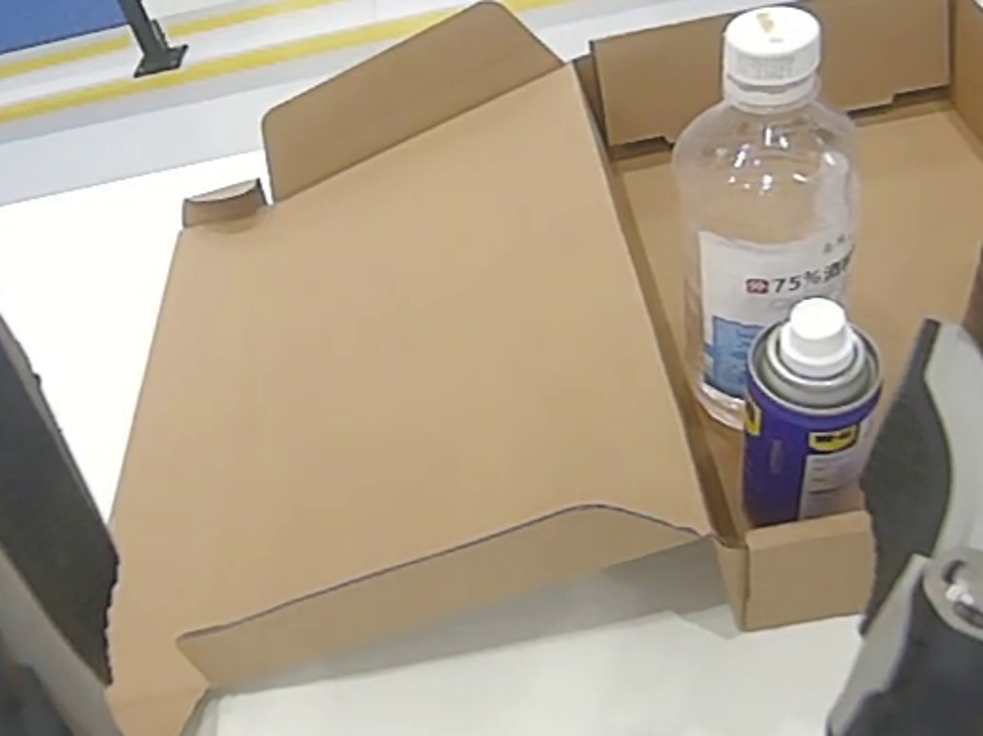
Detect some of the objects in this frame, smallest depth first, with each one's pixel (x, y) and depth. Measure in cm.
- blue spray can: [813, 380]; 29.4 cm
- clear plastic bottle: [767, 184]; 30.8 cm

